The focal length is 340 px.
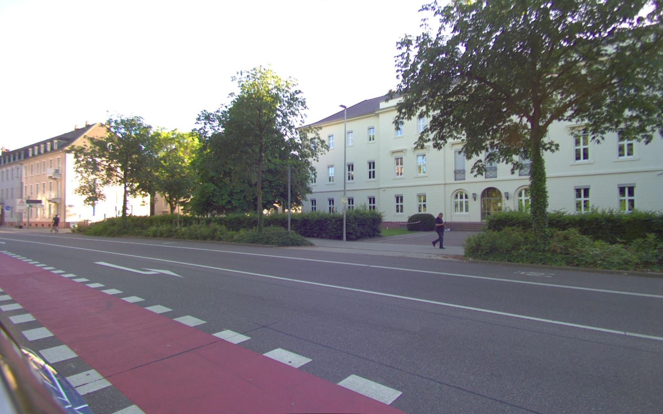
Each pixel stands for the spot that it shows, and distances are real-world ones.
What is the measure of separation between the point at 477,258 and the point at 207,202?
90.0ft

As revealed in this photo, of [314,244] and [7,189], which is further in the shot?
[7,189]

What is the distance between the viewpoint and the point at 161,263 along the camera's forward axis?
35.7ft

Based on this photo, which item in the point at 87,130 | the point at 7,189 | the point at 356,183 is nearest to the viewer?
the point at 356,183

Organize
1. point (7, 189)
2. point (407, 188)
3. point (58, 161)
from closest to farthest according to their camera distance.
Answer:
point (407, 188), point (58, 161), point (7, 189)

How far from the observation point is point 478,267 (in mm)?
10280

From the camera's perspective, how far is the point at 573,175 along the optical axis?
27.0 metres

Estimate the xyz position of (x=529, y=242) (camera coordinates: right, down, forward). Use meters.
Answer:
(6.78, 1.20, 11.51)

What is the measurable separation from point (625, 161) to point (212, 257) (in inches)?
1148

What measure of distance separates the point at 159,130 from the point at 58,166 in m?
19.3

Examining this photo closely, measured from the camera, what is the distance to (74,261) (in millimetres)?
11850

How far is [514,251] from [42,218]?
222 feet

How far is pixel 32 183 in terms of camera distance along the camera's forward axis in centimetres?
5785

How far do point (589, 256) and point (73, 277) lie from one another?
14.0 meters

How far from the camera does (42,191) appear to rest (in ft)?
182

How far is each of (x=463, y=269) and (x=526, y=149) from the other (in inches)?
263

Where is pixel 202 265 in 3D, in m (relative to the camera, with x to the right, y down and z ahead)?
(-3.75, 1.77, 10.45)

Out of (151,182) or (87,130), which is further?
(87,130)

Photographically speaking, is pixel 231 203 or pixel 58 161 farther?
pixel 58 161

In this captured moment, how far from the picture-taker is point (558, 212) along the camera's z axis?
1583 centimetres

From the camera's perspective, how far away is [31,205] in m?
48.6

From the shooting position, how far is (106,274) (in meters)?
8.90

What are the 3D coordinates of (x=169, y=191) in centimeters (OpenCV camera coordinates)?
(-1132, -101, 2477)
